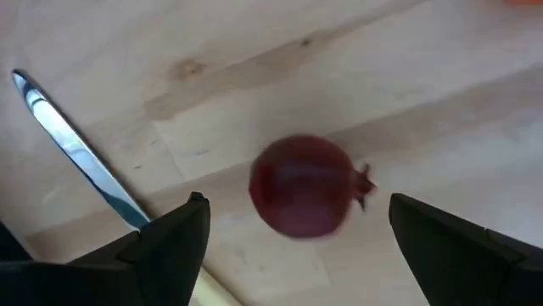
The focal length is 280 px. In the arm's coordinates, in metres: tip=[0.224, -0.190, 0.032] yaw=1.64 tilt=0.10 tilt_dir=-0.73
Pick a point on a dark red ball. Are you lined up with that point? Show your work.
Dark red ball: pixel (302, 197)
Spot straight below the gripper: (298, 194)
Gap right in the image ≈ 0.001 m
Gap up in the image ≈ -0.002 m
Image right, in the arm's axes = (cos(yaw), sin(yaw)) = (cos(1.64), sin(1.64)) = (-0.069, 0.998)
Image up, in the arm's axes = (-sin(yaw), cos(yaw)) = (-0.998, -0.069)
Move = gap right × image right + gap up × image up = 0.001 × (-0.069, 0.998) + (-0.002) × (-0.998, -0.069) = (0.002, 0.001) m
Goal = tip + move = (0.224, -0.190) + (0.002, 0.001) = (0.226, -0.189) m
Distance to move = √(0.002² + 0.001²) = 0.002 m
Lined up (within 0.02 m)? 0.002 < 0.02, so yes
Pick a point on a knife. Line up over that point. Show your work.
Knife: pixel (76, 153)
Spot straight below the gripper: (298, 194)
Gap right in the image ≈ -0.130 m
Gap up in the image ≈ -0.002 m
Image right, in the arm's axes = (cos(yaw), sin(yaw)) = (cos(1.64), sin(1.64)) = (-0.069, 0.998)
Image up, in the arm's axes = (-sin(yaw), cos(yaw)) = (-0.998, -0.069)
Move = gap right × image right + gap up × image up = -0.130 × (-0.069, 0.998) + (-0.002) × (-0.998, -0.069) = (0.011, -0.130) m
Goal = tip + move = (0.224, -0.190) + (0.011, -0.130) = (0.235, -0.320) m
Distance to move = √(0.011² + (-0.130)²) = 0.130 m
Lined up already (within 0.02 m)? 0.130 ≥ 0.02, so no
